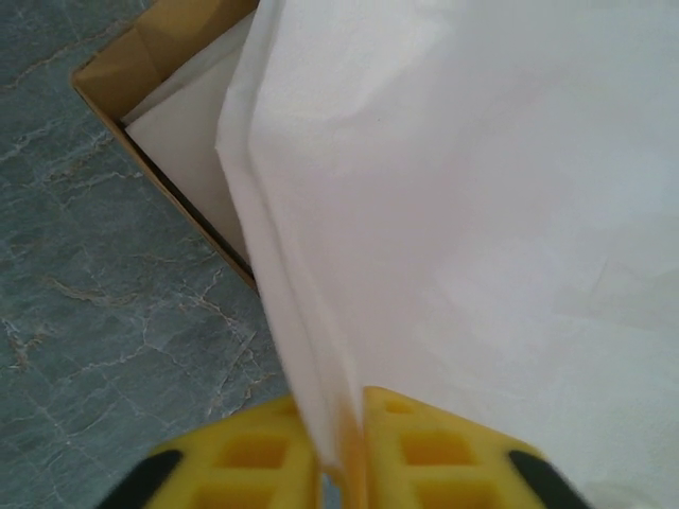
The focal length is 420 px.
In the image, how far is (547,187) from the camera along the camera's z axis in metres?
0.160

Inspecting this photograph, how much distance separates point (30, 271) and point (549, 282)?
189 millimetres

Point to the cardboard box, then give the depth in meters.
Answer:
[159, 48], 0.114 meters

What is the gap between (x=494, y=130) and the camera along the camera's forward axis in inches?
6.13

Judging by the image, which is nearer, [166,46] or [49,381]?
[166,46]

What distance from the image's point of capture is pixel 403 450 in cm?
6.9

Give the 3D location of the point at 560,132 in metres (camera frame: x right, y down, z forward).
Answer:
(0.085, -0.046, 0.161)

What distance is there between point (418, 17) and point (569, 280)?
0.112 metres

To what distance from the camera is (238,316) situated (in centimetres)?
16.0

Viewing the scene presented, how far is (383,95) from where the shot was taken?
0.463 feet

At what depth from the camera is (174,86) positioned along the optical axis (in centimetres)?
13.8

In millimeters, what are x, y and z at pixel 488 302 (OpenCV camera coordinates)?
(55, 20, 156)

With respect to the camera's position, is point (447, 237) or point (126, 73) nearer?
point (126, 73)

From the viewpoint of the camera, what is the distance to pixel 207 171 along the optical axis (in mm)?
146

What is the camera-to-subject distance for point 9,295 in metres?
0.141

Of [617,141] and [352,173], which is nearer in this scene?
[352,173]

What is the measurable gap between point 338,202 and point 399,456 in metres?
0.094

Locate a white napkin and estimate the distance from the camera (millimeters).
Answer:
(477, 212), 155 millimeters

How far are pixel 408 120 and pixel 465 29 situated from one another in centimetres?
3.9
